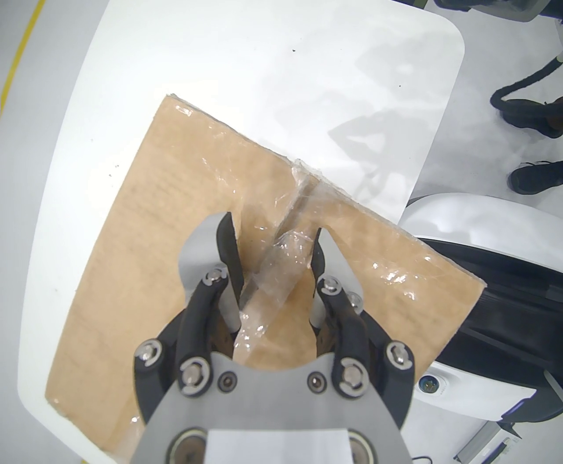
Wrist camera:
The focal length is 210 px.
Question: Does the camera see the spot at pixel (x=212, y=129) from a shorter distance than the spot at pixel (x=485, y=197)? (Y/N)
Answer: Y.

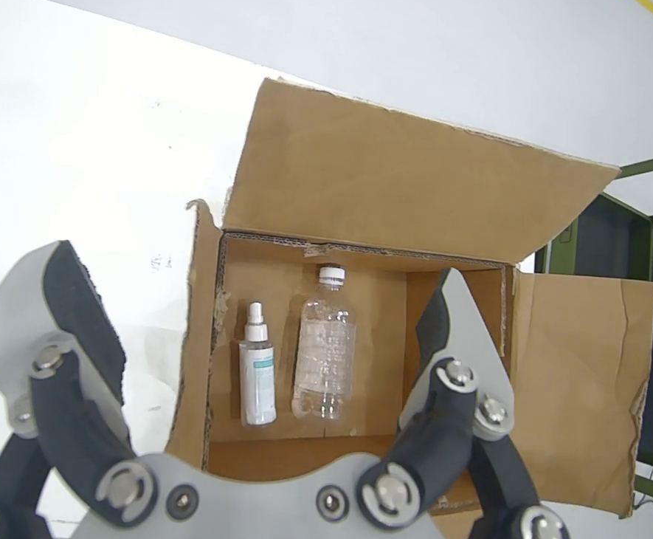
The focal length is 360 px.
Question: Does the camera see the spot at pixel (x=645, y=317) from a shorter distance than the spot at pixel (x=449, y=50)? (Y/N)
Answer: Y.

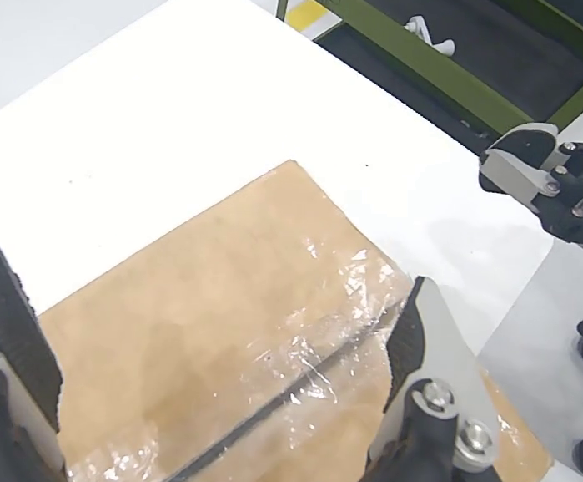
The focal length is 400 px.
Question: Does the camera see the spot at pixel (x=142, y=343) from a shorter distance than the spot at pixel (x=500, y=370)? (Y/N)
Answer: Y.

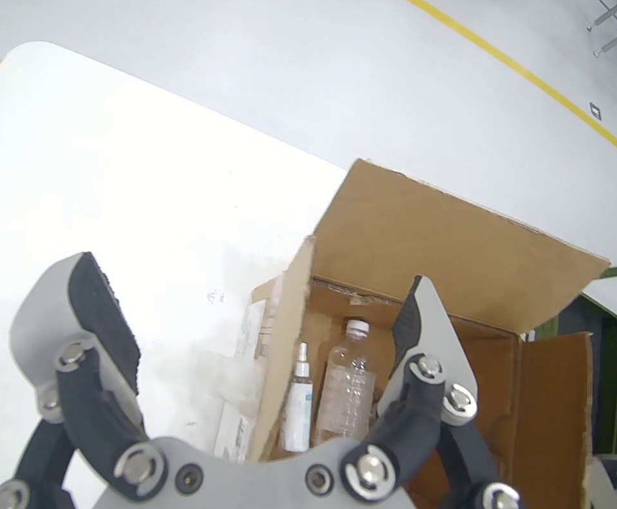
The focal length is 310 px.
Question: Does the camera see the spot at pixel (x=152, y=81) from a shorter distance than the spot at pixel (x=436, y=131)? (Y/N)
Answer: Y.

